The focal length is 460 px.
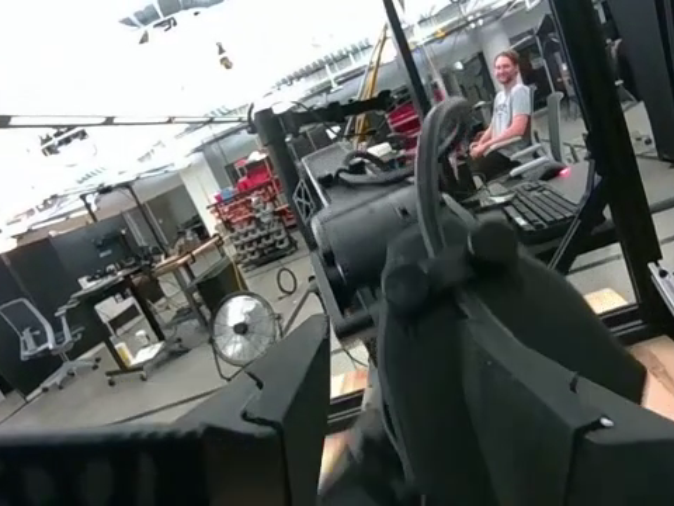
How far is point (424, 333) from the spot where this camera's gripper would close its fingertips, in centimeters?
1.0

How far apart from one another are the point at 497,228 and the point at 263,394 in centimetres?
8.3

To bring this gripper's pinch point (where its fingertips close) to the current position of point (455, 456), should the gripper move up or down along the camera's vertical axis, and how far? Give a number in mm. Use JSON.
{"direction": "down", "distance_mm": 32}

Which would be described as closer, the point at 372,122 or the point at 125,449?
the point at 125,449

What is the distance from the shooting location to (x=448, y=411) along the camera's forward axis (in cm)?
11.1

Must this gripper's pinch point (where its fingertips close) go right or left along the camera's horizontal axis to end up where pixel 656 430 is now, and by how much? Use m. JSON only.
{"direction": "right", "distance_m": 0.026}

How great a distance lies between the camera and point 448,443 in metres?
0.113

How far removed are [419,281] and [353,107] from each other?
1054 millimetres

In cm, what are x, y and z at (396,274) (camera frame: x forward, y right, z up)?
(12.2, 1.6, -0.6)

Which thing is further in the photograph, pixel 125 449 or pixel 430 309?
pixel 430 309

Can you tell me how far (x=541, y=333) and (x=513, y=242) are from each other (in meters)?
0.025

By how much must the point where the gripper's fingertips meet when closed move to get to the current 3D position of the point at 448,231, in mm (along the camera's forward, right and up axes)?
(18, 16, 26)

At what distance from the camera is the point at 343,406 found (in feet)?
2.446

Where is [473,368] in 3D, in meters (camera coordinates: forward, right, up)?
(0.093, 0.029, -0.024)

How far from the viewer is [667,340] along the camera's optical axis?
56.7cm

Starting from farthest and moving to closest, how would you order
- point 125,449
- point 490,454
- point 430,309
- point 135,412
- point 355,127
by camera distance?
point 135,412, point 355,127, point 430,309, point 490,454, point 125,449

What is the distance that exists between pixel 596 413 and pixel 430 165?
0.084 m

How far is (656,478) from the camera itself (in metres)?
0.045

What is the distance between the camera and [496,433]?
0.271 ft

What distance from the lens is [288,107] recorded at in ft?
3.281

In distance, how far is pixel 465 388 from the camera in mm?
99

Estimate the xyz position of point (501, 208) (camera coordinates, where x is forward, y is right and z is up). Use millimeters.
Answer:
(1033, 382, 102)

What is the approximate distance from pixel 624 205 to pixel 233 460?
2.041 ft

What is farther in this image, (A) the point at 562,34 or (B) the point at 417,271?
(A) the point at 562,34

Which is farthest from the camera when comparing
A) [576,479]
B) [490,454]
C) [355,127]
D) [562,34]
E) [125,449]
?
[355,127]

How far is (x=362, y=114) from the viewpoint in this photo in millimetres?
1148

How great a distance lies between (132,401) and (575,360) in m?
3.973
